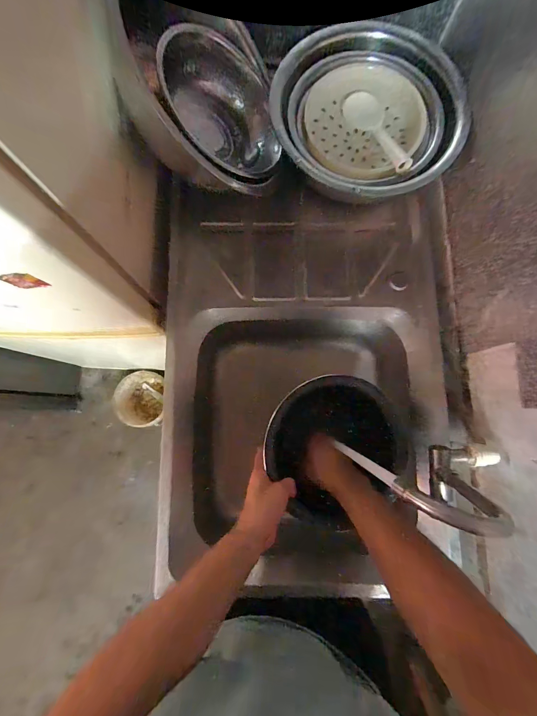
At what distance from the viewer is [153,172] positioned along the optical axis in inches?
20.58

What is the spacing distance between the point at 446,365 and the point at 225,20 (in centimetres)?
72.6

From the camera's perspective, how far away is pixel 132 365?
1.10 meters

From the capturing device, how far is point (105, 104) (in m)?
0.44

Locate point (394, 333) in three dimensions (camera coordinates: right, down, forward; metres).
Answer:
(0.241, -0.047, 0.596)

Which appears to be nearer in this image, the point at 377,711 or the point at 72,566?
the point at 377,711

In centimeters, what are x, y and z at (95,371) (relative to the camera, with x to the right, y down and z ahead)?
(-79.8, 6.1, 143.2)

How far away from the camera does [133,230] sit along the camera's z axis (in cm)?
53.5

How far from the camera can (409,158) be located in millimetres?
536

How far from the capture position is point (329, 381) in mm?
508

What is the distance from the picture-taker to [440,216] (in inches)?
24.30

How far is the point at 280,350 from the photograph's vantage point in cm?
68.0

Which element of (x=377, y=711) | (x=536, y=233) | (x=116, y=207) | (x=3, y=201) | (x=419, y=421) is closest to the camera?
(x=3, y=201)

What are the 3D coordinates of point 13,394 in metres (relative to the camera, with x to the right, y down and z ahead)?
(-0.983, 0.140, 1.196)

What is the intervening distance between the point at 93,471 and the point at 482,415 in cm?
142.9

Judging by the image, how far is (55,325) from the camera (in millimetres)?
880

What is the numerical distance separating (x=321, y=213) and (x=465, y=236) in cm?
26.7

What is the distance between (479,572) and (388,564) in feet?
0.82

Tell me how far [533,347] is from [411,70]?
1.762 feet

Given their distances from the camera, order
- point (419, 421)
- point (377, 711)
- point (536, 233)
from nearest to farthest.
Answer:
point (377, 711) < point (536, 233) < point (419, 421)

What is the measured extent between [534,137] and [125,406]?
4.437 feet

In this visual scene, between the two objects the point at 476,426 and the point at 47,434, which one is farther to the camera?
the point at 47,434

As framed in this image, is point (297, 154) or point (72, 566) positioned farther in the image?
point (72, 566)
